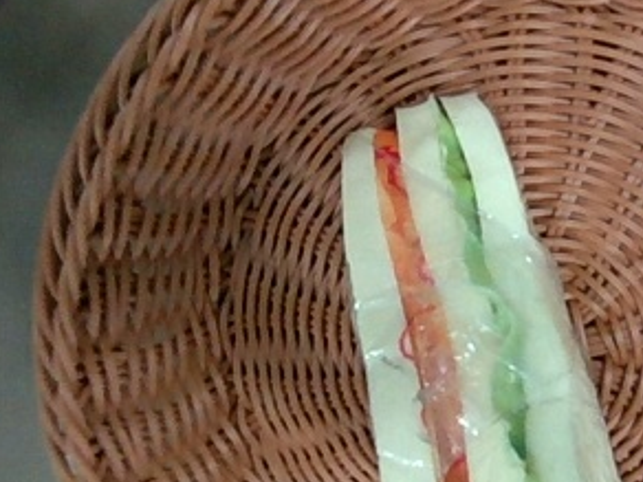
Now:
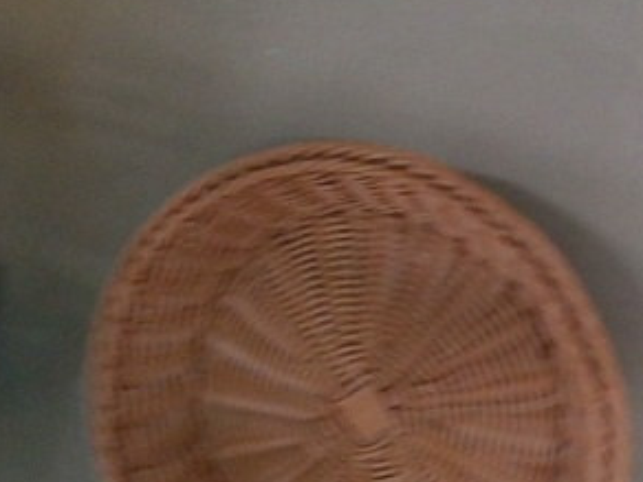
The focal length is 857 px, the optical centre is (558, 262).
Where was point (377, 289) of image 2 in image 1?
[629, 158]
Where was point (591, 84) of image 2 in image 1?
out of view
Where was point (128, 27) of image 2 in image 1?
out of view
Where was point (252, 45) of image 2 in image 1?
out of view
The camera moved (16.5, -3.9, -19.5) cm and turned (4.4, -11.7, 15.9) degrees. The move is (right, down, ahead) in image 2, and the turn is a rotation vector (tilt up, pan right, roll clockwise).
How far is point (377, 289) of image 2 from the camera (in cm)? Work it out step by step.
Match in image 1: (629, 158)
Lens distortion: small
With the camera's turn undone = (629, 158) rotated by (-4.4, 11.7, -15.9) degrees = (784, 181)
Parallax in x = 784 - 377 = 407 px
Pixels from centre = 784 - 558 = 226 px
Depth = (focal length × move right - pixels from centre × move ahead) / parallax = (857 × 16.5 - 226 × (-19.5)) / 407 = (14140.5 - (-4407)) / 407 = 18547.5 / 407 = 45.6 cm
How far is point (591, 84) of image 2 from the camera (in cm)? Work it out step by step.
Match in image 1: out of view, so can't triangulate
Depth by eye ≈ 43.4 cm
